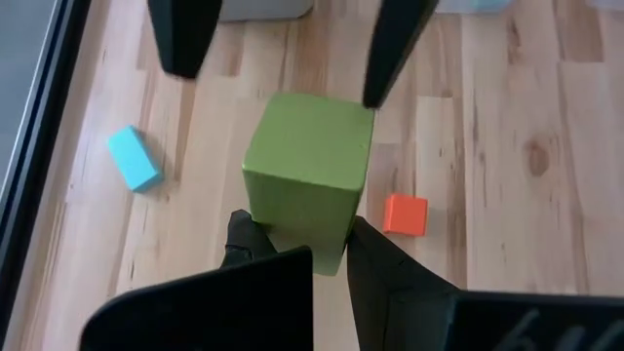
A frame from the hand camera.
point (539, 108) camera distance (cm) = 28.6
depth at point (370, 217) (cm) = 27.8
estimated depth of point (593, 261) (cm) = 25.5
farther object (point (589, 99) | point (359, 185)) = point (589, 99)
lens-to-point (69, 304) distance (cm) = 28.0
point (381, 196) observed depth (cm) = 28.2
